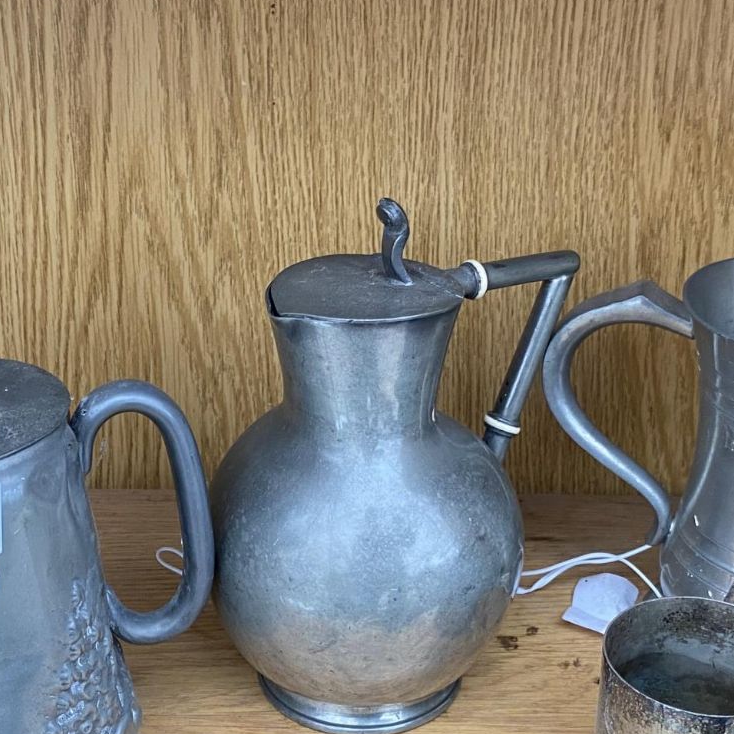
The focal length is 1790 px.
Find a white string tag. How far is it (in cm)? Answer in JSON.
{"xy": [582, 563], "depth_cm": 63.7}
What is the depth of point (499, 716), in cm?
56.1
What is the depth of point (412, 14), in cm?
61.8
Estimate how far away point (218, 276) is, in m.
0.661
